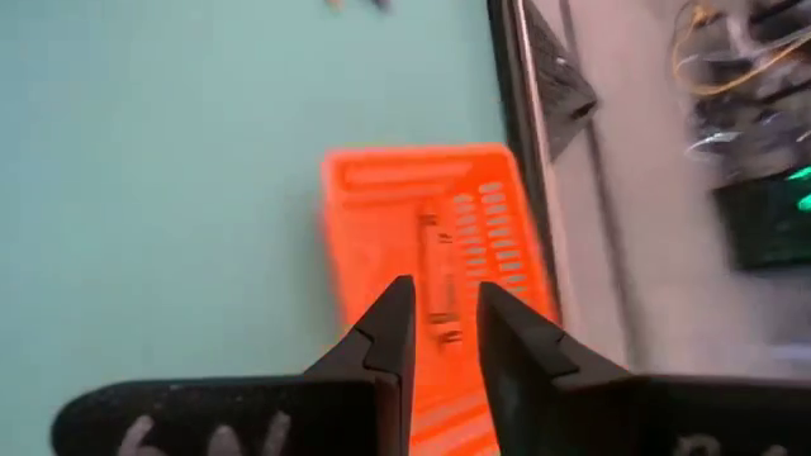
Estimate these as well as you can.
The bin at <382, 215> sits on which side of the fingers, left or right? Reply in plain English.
With respect to the fingers, the bin at <382, 215> is located on the left.
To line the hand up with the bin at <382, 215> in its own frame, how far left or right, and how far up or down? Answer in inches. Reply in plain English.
In the gripper's own frame, pointing the fingers straight at the bin at <382, 215> calls for a shift of 1.2 in left and 1.0 in down.
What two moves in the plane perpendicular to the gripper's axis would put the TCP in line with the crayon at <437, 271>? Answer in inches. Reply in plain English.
To line the gripper up with the crayon at <437, 271> in its own frame, it should move 0.2 in right and 2.3 in down.
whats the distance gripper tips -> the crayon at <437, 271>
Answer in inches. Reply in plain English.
The gap from the gripper tips to the crayon at <437, 271> is around 5.9 in.
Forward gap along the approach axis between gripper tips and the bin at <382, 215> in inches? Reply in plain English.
Moving straight along its axis, the tool tip reaches the level of the bin at <382, 215> after 5.6 in.
